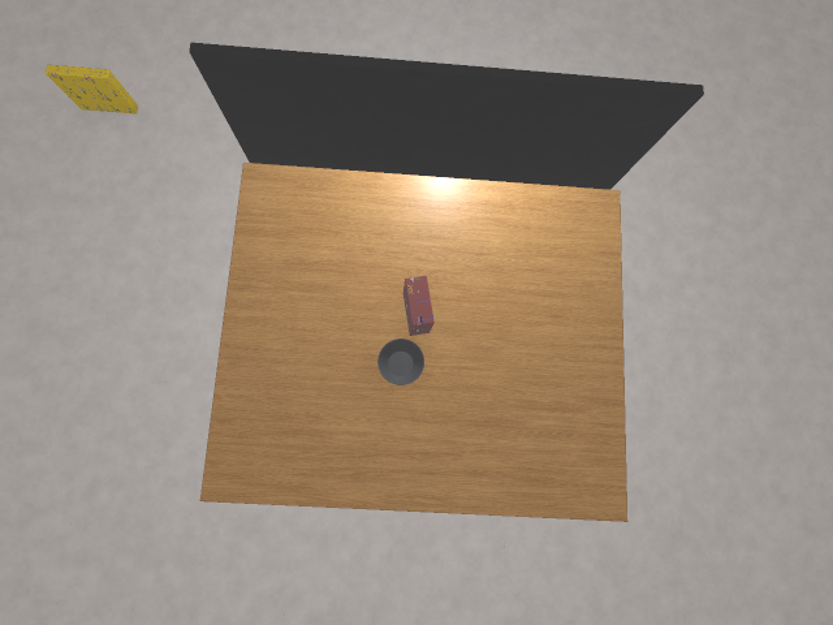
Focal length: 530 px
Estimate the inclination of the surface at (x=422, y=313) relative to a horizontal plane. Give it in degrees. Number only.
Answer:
0
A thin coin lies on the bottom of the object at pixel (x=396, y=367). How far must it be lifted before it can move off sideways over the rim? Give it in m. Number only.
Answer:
0.046
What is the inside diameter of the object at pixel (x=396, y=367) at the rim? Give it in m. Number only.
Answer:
0.100
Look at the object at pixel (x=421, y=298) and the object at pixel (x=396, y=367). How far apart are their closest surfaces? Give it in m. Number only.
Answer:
0.016
